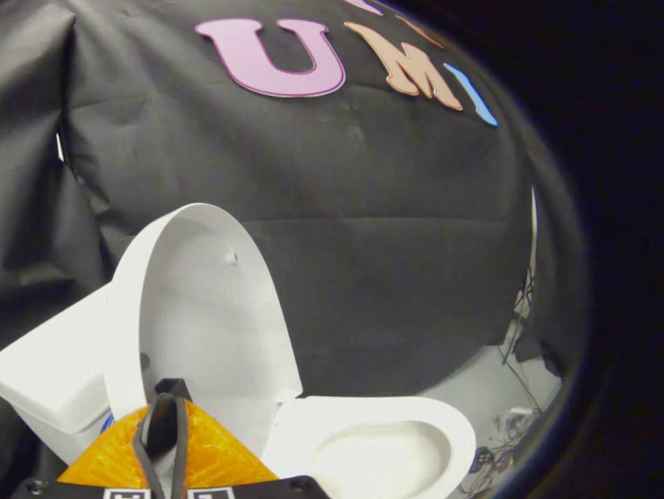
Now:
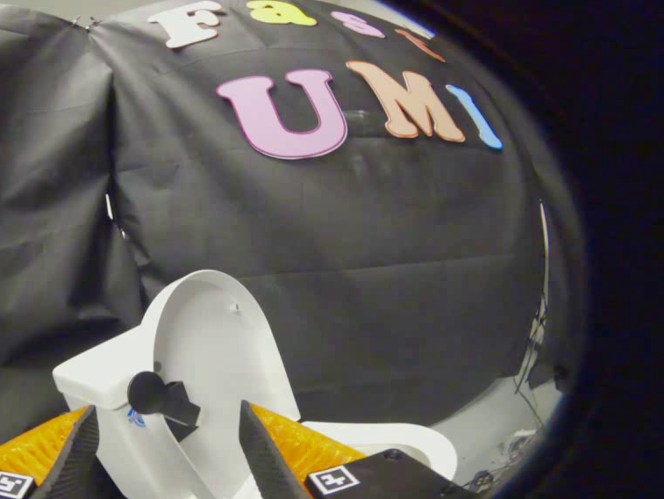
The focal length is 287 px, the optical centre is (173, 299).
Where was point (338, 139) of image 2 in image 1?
[335, 82]
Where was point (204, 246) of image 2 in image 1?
[177, 186]
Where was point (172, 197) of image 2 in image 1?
[137, 133]
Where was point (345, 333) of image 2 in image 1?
[339, 292]
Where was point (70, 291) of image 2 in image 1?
[7, 248]
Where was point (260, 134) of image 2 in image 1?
[246, 71]
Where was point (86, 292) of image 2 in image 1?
[29, 249]
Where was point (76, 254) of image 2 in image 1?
[15, 201]
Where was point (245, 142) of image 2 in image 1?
[227, 77]
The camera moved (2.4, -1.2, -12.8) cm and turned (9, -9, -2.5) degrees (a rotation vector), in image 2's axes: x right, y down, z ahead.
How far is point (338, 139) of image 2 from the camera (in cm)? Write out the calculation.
Same point in image 1: (335, 82)
Lens distortion: too large to triangulate
Depth by eye ≈ 49.3 cm
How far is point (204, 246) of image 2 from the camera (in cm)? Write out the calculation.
Same point in image 1: (177, 186)
Lens distortion: too large to triangulate
Depth by eye ≈ 69.3 cm
